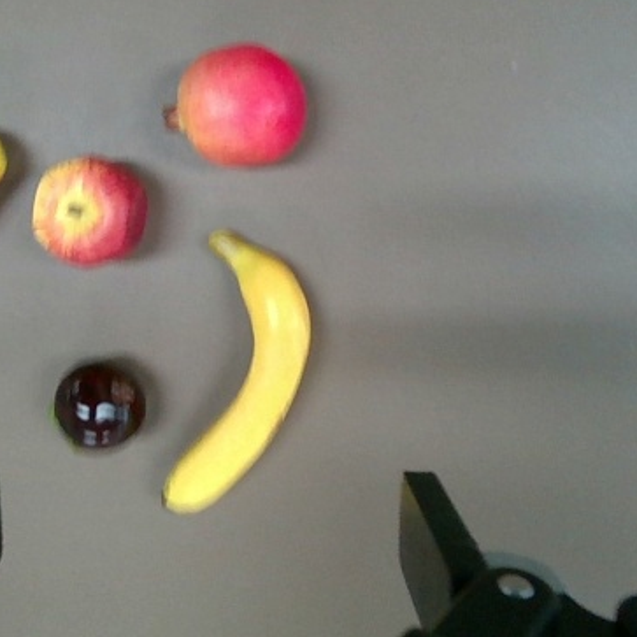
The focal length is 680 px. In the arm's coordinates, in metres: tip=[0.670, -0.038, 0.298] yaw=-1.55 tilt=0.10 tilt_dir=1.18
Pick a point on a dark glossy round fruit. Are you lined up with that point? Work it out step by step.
Dark glossy round fruit: pixel (100, 406)
Where the gripper would land: (266, 327)
Offset right in the picture ≈ -0.107 m
Offset up in the picture ≈ -0.048 m
Picture right, in the arm's axes = (cos(yaw), sin(yaw)) = (cos(-1.55), sin(-1.55)) = (0.021, -1.000)
Picture up, in the arm's axes = (-sin(yaw), cos(yaw)) = (1.000, 0.021)
Move = offset right * picture right + offset up * picture up = -0.107 * (0.021, -1.000) + (-0.048) * (1.000, 0.021) = (-0.050, 0.106) m
Goal = tip + move = (0.670, -0.038) + (-0.050, 0.106) = (0.620, 0.068) m
Length of the move = sqrt((-0.050)^2 + 0.106^2) = 0.117 m
Lined up (within 0.02 m)? 0.117 >= 0.02, so no
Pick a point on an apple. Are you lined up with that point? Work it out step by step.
Apple: pixel (90, 207)
Where the gripper would land: (266, 327)
Offset right in the picture ≈ -0.103 m
Offset up in the picture ≈ 0.079 m
Picture right, in the arm's axes = (cos(yaw), sin(yaw)) = (cos(-1.55), sin(-1.55)) = (0.021, -1.000)
Picture up, in the arm's axes = (-sin(yaw), cos(yaw)) = (1.000, 0.021)
Move = offset right * picture right + offset up * picture up = -0.103 * (0.021, -1.000) + 0.079 * (1.000, 0.021) = (0.077, 0.105) m
Goal = tip + move = (0.670, -0.038) + (0.077, 0.105) = (0.747, 0.067) m
Length of the move = sqrt(0.077^2 + 0.105^2) = 0.130 m
Lined up (within 0.02 m)? 0.130 >= 0.02, so no
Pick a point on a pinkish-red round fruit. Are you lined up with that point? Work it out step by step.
Pinkish-red round fruit: pixel (241, 102)
Where the gripper would land: (266, 327)
Offset right in the picture ≈ -0.010 m
Offset up in the picture ≈ 0.136 m
Picture right, in the arm's axes = (cos(yaw), sin(yaw)) = (cos(-1.55), sin(-1.55)) = (0.021, -1.000)
Picture up, in the arm's axes = (-sin(yaw), cos(yaw)) = (1.000, 0.021)
Move = offset right * picture right + offset up * picture up = -0.010 * (0.021, -1.000) + 0.136 * (1.000, 0.021) = (0.136, 0.013) m
Goal = tip + move = (0.670, -0.038) + (0.136, 0.013) = (0.806, -0.025) m
Length of the move = sqrt(0.136^2 + 0.013^2) = 0.137 m
Lined up (within 0.02 m)? 0.137 >= 0.02, so no
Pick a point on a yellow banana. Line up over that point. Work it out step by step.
Yellow banana: pixel (251, 378)
Where the gripper would land: (266, 327)
Offset right in the picture ≈ -0.011 m
Offset up in the picture ≈ -0.033 m
Picture right, in the arm's axes = (cos(yaw), sin(yaw)) = (cos(-1.55), sin(-1.55)) = (0.021, -1.000)
Picture up, in the arm's axes = (-sin(yaw), cos(yaw)) = (1.000, 0.021)
Move = offset right * picture right + offset up * picture up = -0.011 * (0.021, -1.000) + (-0.033) * (1.000, 0.021) = (-0.033, 0.010) m
Goal = tip + move = (0.670, -0.038) + (-0.033, 0.010) = (0.637, -0.028) m
Length of the move = sqrt((-0.033)^2 + 0.010^2) = 0.034 m
Lined up to begin with (within 0.02 m)? 0.034 >= 0.02, so no
